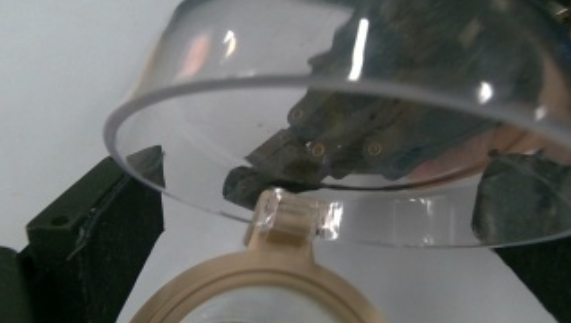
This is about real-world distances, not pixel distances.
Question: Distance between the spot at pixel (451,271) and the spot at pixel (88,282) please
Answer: That's roughly 20.9 centimetres.

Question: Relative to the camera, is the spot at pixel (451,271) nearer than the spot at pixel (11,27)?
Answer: yes

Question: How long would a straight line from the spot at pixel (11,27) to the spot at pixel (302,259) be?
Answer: Best guess: 26.9 centimetres.

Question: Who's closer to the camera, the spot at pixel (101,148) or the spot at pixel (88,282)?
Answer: I'd say the spot at pixel (88,282).

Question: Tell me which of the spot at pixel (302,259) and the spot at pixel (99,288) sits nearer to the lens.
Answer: That would be the spot at pixel (99,288).

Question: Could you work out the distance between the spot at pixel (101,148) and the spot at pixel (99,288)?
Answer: The distance is about 17.2 centimetres.

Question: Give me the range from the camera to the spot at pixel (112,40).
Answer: 27.4 centimetres from the camera.

